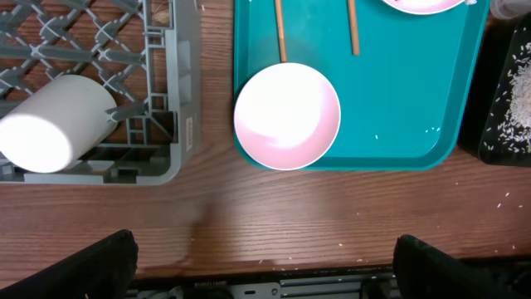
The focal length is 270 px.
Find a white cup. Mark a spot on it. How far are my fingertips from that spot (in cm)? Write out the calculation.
Where the fingertips would meet: at (263, 245), depth ≈ 9.5 cm
White cup: at (54, 124), depth ≈ 21.7 cm
Ahead = object depth - fingertip depth = 21.7 - 9.5 = 12.2 cm
Right of the fingertips ≈ -17.2 cm
Down from the fingertips ≈ -5.4 cm
Distance = sqrt(ahead^2 + right^2 + down^2) = sqrt(12.2^2 + (-17.2)^2 + (-5.4)^2) = 21.8 cm
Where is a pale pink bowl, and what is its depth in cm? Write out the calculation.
Location: (287, 116)
Edge pixels: (287, 62), (287, 169)
Span in pixels = 169 - 62 = 107 px
Actual span ≈ 12.0 cm
Distance from the camera = focal length * actual span / span in pixels = 270 * 12.0 / 107 = 30.3 cm
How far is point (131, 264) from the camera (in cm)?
9.3
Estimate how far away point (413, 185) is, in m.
0.398
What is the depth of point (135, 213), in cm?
36.6
